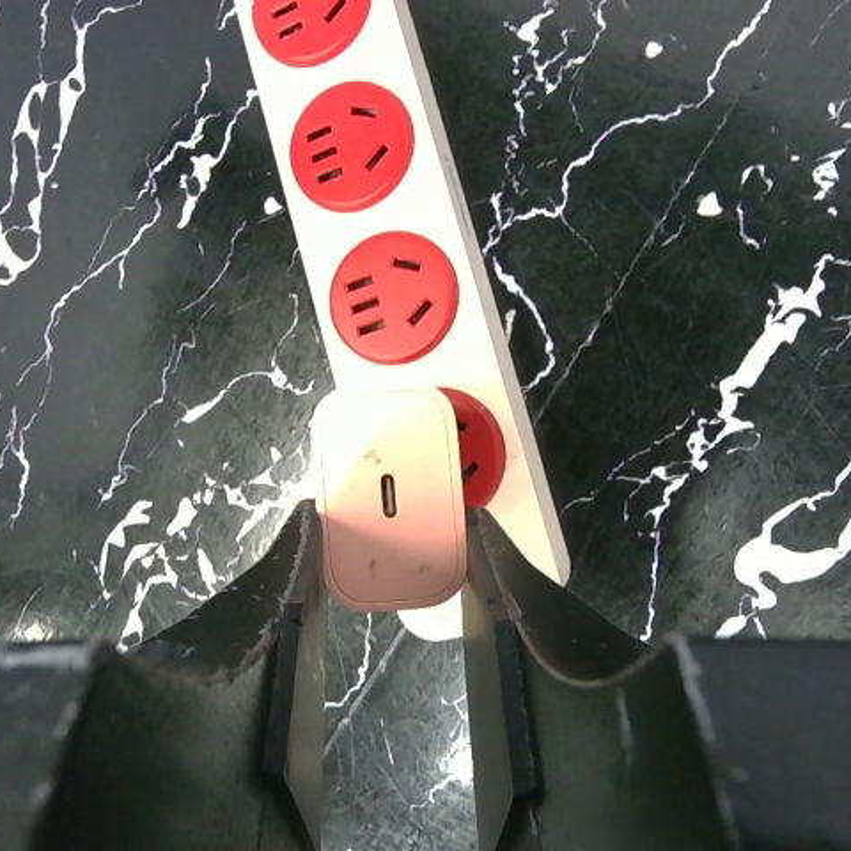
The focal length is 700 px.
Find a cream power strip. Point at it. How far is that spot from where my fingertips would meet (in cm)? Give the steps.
Where the fingertips would meet: at (399, 523), depth ≈ 14.9 cm
Cream power strip: at (367, 178), depth ≈ 19.1 cm
Forward = object depth − fingertip depth = 19.1 − 14.9 = 4.2 cm
Right of the fingertips ≈ -0.9 cm
Down from the fingertips ≈ -8.9 cm
Distance = √(forward² + right² + down²) = √(4.2² + (-0.9)² + (-8.9)²) = 9.9 cm
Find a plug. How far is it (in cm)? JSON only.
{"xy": [392, 502], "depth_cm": 13.1}
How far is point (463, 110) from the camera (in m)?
0.214
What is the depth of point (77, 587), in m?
0.255
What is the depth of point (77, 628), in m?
0.255
